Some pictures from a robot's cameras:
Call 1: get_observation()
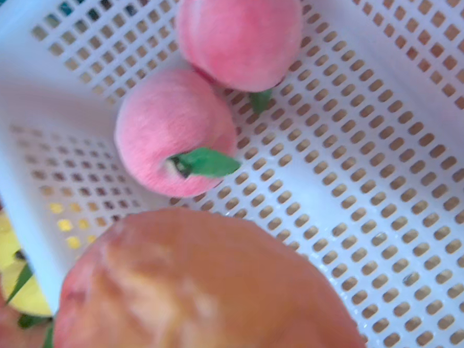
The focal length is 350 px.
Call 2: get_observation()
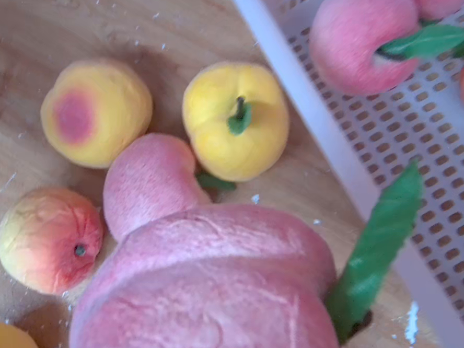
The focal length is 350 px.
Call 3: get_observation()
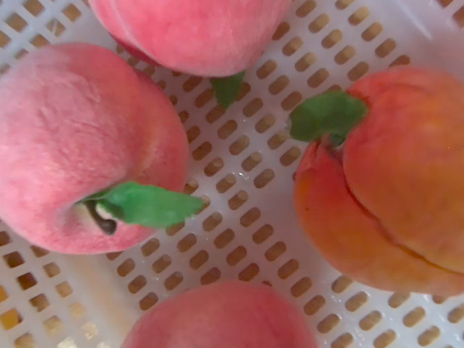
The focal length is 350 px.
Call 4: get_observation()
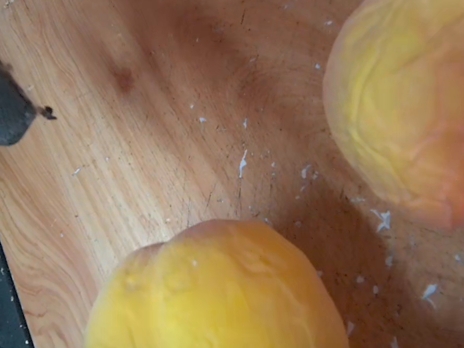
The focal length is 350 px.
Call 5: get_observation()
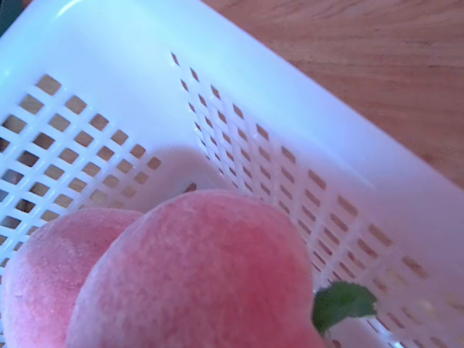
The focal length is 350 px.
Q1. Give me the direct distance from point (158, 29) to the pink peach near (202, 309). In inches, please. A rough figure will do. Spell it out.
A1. three inches

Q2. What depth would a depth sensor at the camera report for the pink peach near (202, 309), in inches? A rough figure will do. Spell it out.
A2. three inches

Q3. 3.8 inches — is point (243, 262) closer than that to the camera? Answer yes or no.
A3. yes

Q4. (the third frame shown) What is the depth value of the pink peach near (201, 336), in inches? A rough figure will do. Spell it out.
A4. four inches

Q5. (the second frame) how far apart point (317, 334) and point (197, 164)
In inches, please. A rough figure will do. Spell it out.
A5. seven inches

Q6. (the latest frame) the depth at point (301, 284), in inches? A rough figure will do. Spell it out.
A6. three inches

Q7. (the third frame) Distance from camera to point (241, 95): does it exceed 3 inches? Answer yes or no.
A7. yes

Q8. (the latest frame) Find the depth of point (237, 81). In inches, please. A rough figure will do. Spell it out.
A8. four inches

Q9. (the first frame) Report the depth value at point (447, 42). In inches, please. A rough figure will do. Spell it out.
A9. eight inches

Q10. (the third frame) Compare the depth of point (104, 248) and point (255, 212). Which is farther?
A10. point (255, 212)

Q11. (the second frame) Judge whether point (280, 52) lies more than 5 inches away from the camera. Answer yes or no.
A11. yes

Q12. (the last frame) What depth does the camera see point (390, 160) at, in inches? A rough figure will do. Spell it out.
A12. three inches

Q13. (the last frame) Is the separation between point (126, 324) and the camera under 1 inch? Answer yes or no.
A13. no

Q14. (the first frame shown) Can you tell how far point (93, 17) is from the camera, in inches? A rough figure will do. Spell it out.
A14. nine inches

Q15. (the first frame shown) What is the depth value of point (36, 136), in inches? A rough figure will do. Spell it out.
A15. eight inches

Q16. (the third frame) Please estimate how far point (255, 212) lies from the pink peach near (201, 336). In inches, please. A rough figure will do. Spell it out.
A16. three inches

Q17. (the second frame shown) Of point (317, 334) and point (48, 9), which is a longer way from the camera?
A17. point (48, 9)

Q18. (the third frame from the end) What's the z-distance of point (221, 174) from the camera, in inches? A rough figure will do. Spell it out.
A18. seven inches

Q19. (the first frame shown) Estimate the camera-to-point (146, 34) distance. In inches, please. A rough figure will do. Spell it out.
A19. ten inches

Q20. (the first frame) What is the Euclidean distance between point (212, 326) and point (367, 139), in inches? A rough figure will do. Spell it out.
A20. eight inches

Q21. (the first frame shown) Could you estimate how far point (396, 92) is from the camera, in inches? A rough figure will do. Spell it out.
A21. ten inches

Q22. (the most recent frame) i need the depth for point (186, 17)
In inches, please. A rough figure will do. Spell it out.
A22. four inches

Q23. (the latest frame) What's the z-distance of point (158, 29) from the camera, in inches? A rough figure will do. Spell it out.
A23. five inches

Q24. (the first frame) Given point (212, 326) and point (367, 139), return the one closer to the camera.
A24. point (212, 326)

